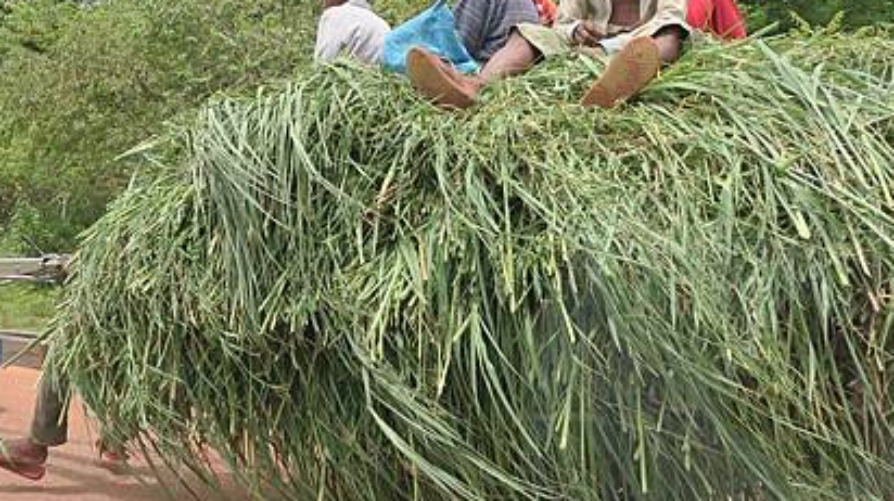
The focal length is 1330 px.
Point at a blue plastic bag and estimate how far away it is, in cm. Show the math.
Pixel: (428, 40)
Opposite edges: (385, 42), (458, 37)
Size in pixels = sqrt((458 - 385)^2 + (42 - 37)^2) = 73 px
True size: about 26.8 cm
Depth = focal length * true size / size in pixels = 1330 * 26.8 / 73 = 488.3 cm
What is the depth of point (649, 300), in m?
3.17
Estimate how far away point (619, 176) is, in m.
3.40
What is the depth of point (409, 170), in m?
3.60
